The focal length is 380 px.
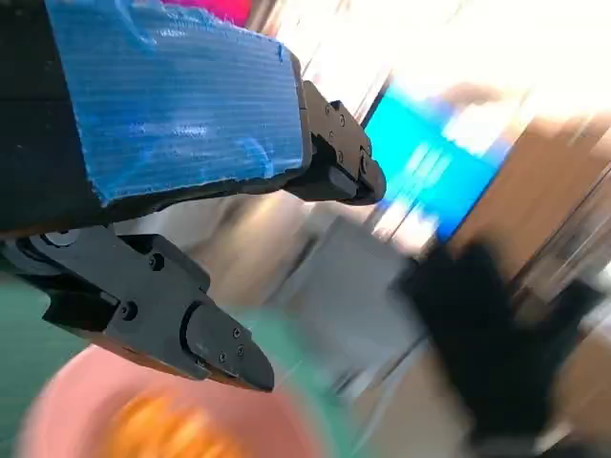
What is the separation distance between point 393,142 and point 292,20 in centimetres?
122.5

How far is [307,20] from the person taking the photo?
243.1cm

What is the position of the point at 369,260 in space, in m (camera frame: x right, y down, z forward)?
(0.198, 0.089, 1.129)

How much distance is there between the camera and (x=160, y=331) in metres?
0.09

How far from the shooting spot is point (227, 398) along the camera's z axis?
328mm

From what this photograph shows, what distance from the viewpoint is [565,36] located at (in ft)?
7.26

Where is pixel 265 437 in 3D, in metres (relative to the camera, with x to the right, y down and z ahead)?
(-0.032, 0.170, 0.306)

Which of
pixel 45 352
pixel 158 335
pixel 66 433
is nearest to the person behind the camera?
pixel 158 335

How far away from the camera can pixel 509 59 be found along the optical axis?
2.29 meters

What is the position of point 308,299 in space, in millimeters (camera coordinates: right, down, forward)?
(15, 213, 1181)

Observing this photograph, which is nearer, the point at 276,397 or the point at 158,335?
the point at 158,335

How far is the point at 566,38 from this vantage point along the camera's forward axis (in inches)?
87.11

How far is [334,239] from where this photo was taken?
3.785 feet

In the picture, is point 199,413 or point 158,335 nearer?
point 158,335

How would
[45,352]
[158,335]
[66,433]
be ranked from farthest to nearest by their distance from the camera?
1. [45,352]
2. [66,433]
3. [158,335]

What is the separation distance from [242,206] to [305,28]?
49.59 inches

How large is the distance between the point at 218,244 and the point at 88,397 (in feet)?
6.41

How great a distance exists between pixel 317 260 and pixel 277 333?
1.830ft

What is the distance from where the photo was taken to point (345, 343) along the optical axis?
1141 millimetres

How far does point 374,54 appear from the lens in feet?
8.01

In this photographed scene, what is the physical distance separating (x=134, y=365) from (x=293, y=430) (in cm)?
13.9

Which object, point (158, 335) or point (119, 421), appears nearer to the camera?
point (158, 335)

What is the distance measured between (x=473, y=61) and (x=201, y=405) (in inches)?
103.10
